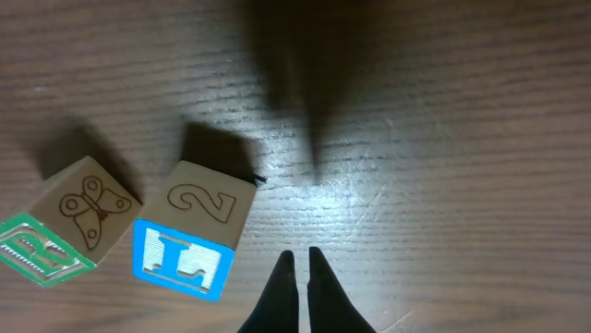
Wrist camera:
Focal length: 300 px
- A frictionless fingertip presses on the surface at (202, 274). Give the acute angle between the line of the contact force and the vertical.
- Approximately 2 degrees.
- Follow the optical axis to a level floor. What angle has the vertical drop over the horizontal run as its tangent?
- Approximately 56 degrees.
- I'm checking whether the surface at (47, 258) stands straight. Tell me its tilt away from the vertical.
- Approximately 90 degrees.
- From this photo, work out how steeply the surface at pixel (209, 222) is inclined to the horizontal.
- Approximately 88 degrees.
